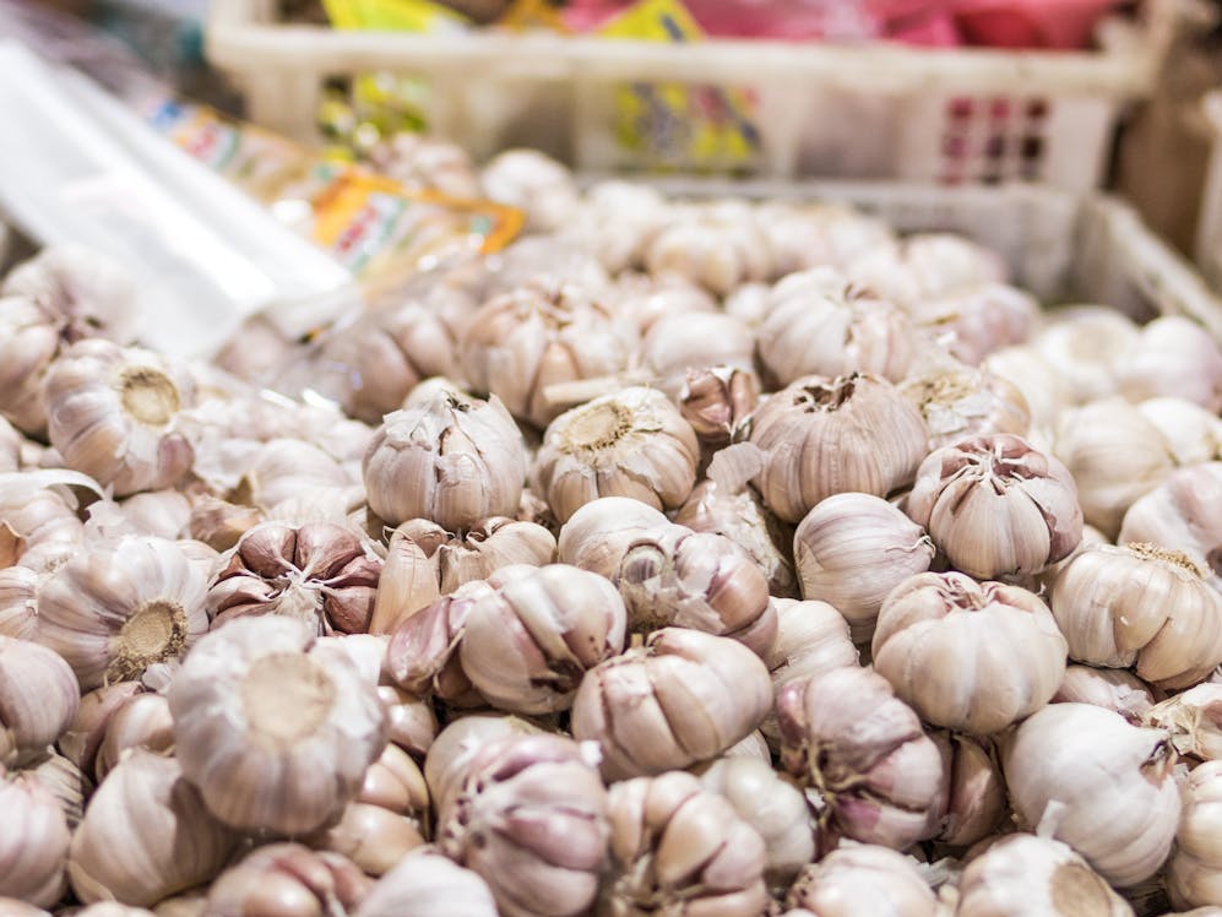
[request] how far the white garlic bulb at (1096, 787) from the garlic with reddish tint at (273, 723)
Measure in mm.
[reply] My estimate is 193 mm.
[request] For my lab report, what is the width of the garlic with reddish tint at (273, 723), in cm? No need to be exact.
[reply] Just about 5 cm.
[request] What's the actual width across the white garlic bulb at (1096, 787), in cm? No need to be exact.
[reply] 5 cm
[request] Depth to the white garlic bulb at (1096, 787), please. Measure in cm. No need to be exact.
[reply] 45 cm.
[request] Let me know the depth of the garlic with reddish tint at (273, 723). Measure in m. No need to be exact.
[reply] About 0.42 m from the camera.
